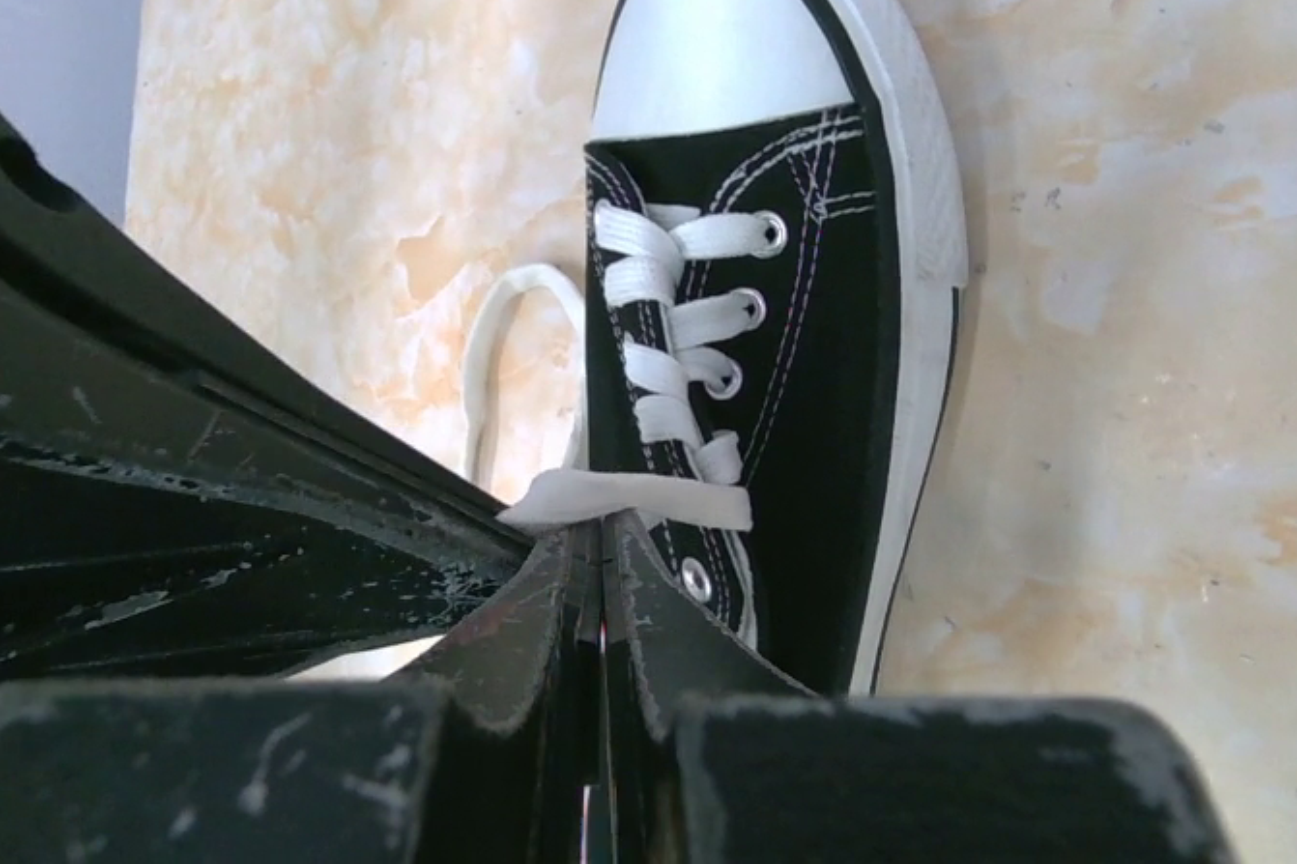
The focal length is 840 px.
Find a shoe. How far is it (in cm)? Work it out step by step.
Position in the image: (778, 265)
Edge pixels: (589, 260), (953, 341)
Size in pixels = sqrt((953 - 589)**2 + (341 - 260)**2) = 373 px
Actual size ~ 8.1 cm
Distance from the camera = focal length * actual size / size in pixels = 840 * 8.1 / 373 = 18.2 cm
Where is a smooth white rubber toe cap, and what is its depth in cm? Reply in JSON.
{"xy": [721, 60], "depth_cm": 17.8}
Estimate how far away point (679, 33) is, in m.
0.184
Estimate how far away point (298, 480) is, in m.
0.095
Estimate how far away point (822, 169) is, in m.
0.168
